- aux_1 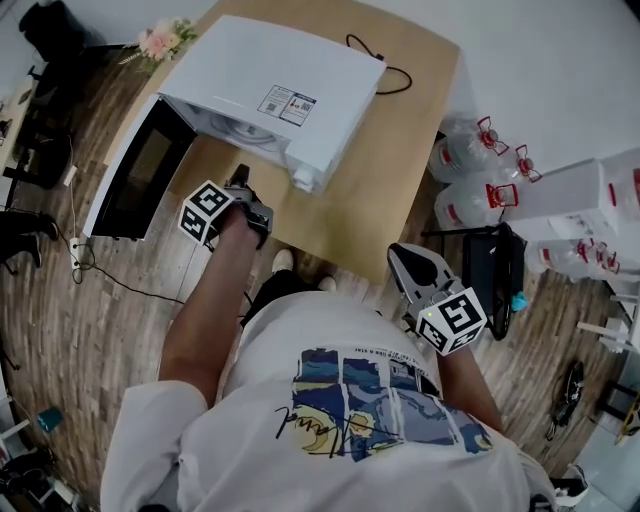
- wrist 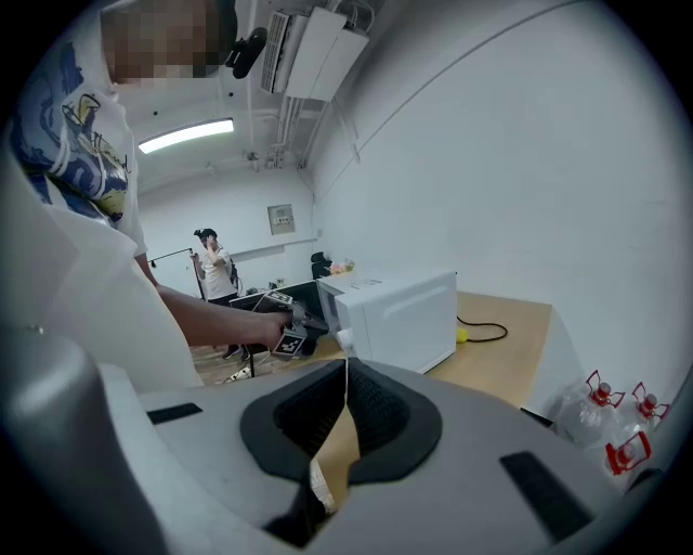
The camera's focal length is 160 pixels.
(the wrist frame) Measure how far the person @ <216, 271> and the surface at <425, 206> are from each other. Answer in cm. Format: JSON {"answer_cm": 219.4}
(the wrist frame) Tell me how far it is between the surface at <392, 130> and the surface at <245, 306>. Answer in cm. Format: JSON {"answer_cm": 152.8}
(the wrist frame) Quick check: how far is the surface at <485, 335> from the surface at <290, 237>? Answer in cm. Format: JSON {"answer_cm": 312.8}
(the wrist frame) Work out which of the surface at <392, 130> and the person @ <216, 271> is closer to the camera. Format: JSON {"answer": "surface at <392, 130>"}
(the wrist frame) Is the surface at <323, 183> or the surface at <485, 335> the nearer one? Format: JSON {"answer": "surface at <485, 335>"}
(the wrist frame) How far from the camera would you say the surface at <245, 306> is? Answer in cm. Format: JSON {"answer_cm": 55.7}
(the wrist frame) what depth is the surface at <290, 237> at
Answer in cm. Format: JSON {"answer_cm": 297.8}
